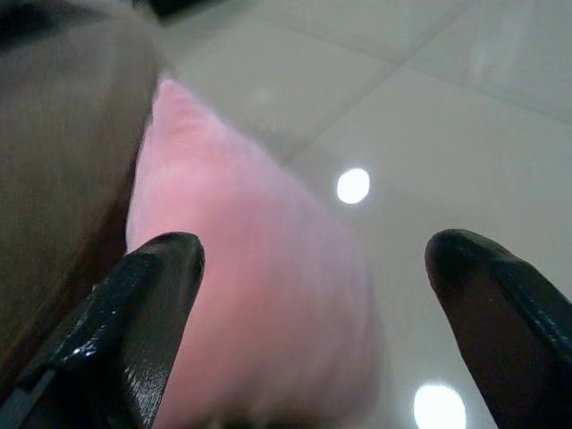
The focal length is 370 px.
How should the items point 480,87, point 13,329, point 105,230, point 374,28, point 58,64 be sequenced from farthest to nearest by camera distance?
1. point 374,28
2. point 480,87
3. point 58,64
4. point 105,230
5. point 13,329

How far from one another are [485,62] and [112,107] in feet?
2.52

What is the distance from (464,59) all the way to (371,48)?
209 millimetres

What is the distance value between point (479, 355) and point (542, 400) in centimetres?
1.9

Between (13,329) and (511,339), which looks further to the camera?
(13,329)

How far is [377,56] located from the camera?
0.85 metres

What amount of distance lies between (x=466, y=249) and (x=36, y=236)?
0.27 metres

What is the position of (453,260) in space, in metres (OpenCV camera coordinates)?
(0.041, 0.012, 0.090)

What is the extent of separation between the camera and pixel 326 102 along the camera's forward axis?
0.81m

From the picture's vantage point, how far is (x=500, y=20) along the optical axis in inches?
32.27

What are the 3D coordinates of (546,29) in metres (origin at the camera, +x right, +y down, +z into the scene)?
(0.568, -0.397, 0.790)

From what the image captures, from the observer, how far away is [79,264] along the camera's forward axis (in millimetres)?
266

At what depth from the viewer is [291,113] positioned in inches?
32.54

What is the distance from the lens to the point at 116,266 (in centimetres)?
7.6

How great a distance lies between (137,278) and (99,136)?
11.74 inches

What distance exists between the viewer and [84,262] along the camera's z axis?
26.9 cm

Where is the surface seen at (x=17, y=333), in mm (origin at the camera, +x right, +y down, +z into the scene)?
(-171, 78, 232)

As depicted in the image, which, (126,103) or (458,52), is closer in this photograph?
(126,103)

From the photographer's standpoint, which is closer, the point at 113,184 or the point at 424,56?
the point at 113,184

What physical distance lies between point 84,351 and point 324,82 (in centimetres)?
86.3

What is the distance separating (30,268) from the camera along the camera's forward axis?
245 millimetres

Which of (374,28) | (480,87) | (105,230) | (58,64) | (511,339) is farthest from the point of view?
(374,28)

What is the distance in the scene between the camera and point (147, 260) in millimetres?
76
